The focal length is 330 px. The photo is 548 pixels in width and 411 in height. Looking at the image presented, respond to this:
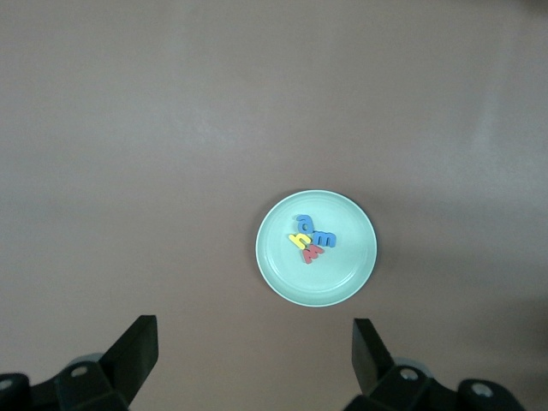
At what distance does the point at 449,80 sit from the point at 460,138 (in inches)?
3.71

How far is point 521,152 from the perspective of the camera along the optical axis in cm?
53.9

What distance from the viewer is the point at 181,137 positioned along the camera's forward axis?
1.861ft

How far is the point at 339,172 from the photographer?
0.560m

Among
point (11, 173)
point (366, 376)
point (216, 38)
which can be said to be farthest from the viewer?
point (11, 173)

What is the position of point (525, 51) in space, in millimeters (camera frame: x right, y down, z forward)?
(392, -248, 520)

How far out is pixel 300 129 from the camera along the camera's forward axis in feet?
1.821

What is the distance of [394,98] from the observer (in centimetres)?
53.9

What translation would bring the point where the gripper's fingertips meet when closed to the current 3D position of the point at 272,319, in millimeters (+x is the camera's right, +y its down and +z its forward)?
(3, 139, 438)

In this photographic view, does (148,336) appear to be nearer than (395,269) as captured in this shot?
Yes

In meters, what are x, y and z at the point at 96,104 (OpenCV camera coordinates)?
(-0.311, -0.181, 0.567)

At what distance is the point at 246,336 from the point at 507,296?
466 millimetres

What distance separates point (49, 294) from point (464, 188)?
771 millimetres

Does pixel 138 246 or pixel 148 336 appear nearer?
pixel 148 336

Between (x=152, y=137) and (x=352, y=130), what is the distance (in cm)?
34.0

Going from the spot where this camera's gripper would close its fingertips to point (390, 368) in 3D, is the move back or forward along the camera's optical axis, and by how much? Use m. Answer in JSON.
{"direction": "back", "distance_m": 0.052}

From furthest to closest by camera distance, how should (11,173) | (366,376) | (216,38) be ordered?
(11,173) > (216,38) > (366,376)

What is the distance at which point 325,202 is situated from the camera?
0.559 m

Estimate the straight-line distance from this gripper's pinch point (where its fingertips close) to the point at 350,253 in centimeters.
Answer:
43.0

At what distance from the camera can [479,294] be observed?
22.56 inches

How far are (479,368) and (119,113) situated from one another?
0.778m

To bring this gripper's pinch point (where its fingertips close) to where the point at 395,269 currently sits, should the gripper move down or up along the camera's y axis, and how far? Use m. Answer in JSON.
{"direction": "down", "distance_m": 0.043}

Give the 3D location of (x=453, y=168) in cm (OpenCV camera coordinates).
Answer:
(29.4, -6.8, 54.8)

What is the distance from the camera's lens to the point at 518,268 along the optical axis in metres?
0.564

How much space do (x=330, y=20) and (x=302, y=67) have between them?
83 mm

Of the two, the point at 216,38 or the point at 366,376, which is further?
the point at 216,38

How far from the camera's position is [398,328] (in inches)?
23.21
